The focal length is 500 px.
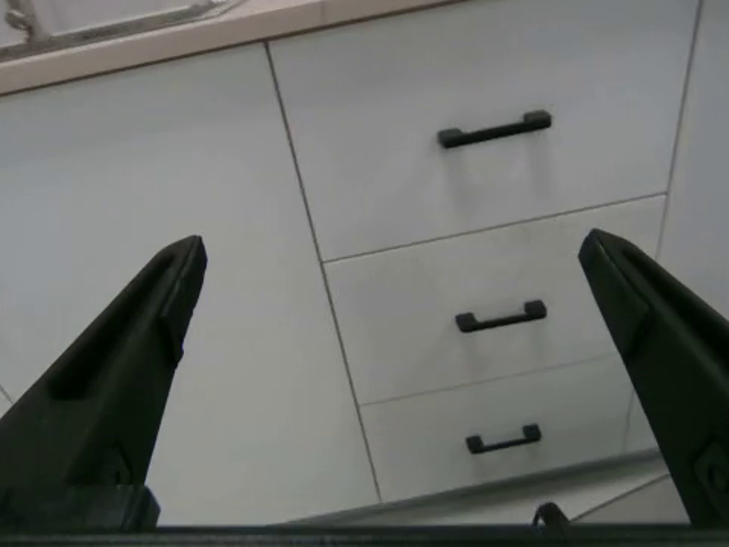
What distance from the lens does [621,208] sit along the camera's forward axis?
0.520m

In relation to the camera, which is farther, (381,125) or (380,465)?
(380,465)

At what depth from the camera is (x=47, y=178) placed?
43.9cm

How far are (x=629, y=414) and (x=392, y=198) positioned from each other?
46.9cm

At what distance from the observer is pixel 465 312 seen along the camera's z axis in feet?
1.826

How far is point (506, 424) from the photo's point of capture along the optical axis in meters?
0.651

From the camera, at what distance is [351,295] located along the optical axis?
0.531 metres

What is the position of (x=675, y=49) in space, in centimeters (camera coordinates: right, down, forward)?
(28.0, -20.2, 44.9)

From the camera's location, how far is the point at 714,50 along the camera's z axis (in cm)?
45.4

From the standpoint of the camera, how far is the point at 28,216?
45.4 centimetres

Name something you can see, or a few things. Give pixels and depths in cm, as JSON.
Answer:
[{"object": "top drawer handle", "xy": [495, 129], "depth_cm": 44.3}]

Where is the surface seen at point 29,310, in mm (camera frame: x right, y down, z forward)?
(-340, 38, 498)

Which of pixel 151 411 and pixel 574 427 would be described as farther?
pixel 574 427

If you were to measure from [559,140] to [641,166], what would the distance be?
97 millimetres

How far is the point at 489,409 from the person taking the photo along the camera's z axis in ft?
2.082

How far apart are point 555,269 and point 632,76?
201mm

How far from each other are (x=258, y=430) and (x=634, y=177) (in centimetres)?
50.8

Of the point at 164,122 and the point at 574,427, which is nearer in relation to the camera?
the point at 164,122
